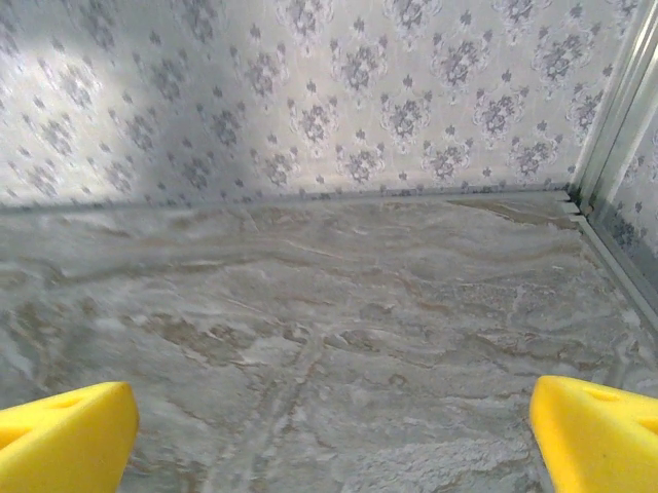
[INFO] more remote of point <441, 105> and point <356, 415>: point <441, 105>
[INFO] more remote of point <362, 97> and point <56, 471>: point <362, 97>
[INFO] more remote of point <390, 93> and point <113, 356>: point <390, 93>
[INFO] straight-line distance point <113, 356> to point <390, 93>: 420 millimeters
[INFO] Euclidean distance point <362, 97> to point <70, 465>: 486 millimeters
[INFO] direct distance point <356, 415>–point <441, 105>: 377 millimeters
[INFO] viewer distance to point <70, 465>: 71 millimeters
